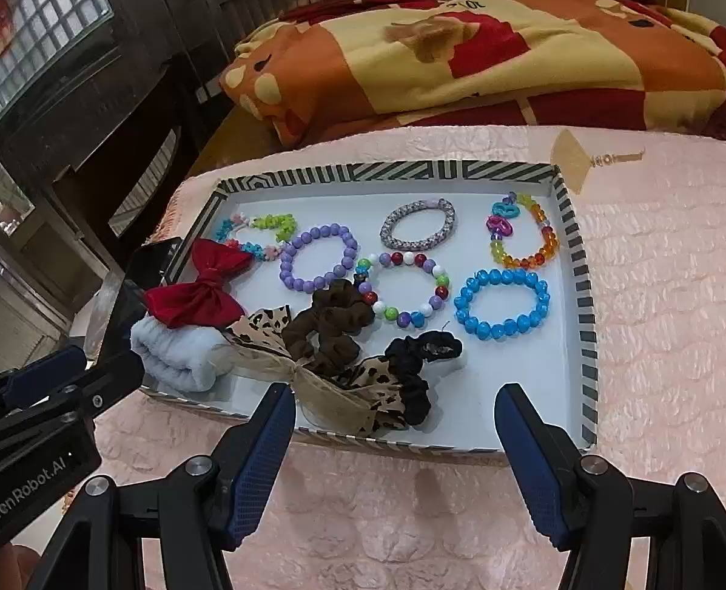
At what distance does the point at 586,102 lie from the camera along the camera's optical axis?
295 millimetres

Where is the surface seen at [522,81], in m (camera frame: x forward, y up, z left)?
(0.295, 0.208, -0.151)

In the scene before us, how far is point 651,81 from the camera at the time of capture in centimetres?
23.8

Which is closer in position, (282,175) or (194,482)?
(194,482)

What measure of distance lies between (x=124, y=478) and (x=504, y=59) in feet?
1.688

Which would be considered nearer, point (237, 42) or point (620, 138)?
point (620, 138)

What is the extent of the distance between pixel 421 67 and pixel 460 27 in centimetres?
6.7

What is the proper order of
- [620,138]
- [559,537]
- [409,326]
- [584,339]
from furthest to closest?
[620,138] > [409,326] > [584,339] > [559,537]

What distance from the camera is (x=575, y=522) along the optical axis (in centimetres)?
5.7

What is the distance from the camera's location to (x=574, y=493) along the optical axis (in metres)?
0.064

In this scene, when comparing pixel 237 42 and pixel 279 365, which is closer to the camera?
pixel 279 365

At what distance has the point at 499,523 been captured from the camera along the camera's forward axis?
17.2 centimetres

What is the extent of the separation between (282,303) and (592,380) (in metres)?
0.225

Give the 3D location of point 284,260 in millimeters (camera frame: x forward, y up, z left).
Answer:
(310, 29, 66)

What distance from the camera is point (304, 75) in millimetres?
321

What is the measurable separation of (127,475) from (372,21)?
53.3cm

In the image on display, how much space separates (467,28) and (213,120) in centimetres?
59.4

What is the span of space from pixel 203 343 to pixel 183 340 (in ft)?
0.062

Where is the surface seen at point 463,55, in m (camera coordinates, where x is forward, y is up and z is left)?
(0.308, 0.239, -0.096)

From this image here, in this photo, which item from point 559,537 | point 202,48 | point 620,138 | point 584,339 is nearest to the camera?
point 559,537

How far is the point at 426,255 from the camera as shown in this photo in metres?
0.285

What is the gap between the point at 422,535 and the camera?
0.179 metres

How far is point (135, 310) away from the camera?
1.068 ft
